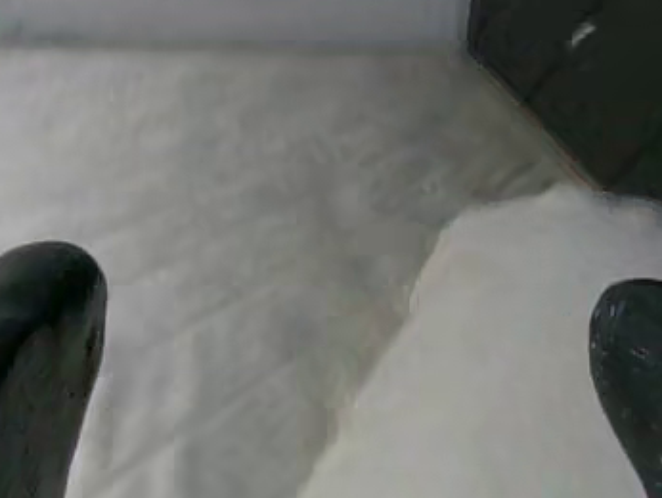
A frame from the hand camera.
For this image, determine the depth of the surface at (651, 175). 0.860 metres
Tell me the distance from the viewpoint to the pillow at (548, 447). 0.396 metres
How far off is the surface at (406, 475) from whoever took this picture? 0.403 metres
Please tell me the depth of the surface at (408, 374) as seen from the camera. 0.490 metres
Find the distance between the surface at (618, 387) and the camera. 0.100 metres
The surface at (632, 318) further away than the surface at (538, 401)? No
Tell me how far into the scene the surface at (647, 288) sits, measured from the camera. 0.096 metres
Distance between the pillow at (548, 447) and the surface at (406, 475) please 0.073 metres
